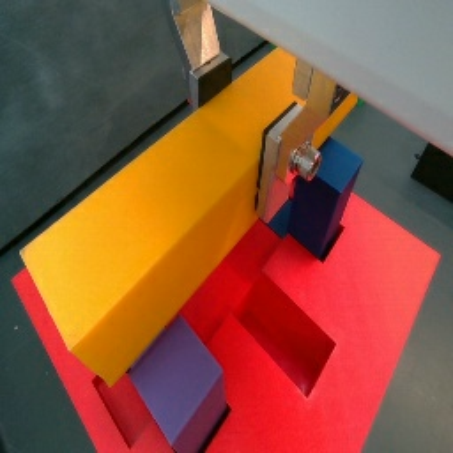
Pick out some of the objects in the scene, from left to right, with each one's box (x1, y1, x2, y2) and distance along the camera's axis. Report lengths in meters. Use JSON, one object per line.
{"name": "red board with slots", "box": [14, 195, 439, 453], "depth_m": 0.207}
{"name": "purple block", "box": [129, 317, 226, 453], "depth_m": 0.119}
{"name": "blue block", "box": [269, 200, 292, 239], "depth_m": 0.237}
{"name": "blue block", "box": [288, 138, 363, 258], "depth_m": 0.184}
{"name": "black plastic part", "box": [412, 143, 453, 202], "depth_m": 0.294}

